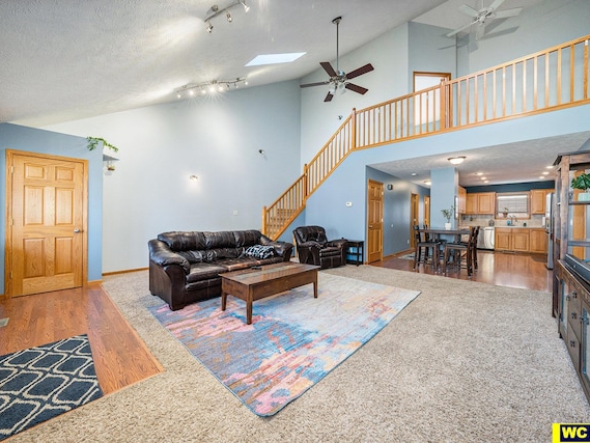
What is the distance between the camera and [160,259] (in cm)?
340

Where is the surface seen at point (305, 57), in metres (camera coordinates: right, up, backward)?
(0.27, 4.32, -6.89)

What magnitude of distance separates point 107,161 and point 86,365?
4.32 m

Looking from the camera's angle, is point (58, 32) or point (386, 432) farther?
point (58, 32)

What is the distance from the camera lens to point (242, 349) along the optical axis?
2342mm

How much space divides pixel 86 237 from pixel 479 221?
455 inches

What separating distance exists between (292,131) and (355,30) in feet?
10.8

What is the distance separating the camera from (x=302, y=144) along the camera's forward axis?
9039mm

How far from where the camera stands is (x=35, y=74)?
8.45ft

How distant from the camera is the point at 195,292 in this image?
3.49 meters

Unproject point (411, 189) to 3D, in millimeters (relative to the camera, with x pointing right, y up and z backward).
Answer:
(3969, 1098, -8931)

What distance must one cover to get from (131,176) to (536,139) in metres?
7.33

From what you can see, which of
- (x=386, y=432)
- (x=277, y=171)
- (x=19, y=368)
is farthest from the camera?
(x=277, y=171)

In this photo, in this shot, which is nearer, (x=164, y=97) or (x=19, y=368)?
(x=19, y=368)

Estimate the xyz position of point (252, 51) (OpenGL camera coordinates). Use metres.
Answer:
(-0.76, 3.03, -4.65)

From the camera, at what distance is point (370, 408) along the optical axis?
162 centimetres

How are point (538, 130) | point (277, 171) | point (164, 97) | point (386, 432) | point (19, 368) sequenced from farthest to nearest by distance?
1. point (277, 171)
2. point (164, 97)
3. point (538, 130)
4. point (19, 368)
5. point (386, 432)

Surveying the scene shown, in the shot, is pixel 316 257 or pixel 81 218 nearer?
pixel 81 218

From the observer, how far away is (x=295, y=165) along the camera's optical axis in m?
8.80

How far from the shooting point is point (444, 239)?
21.0 feet

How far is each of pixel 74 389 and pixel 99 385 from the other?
0.47 ft

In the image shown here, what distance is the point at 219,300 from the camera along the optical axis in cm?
368

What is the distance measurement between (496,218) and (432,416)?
396 inches
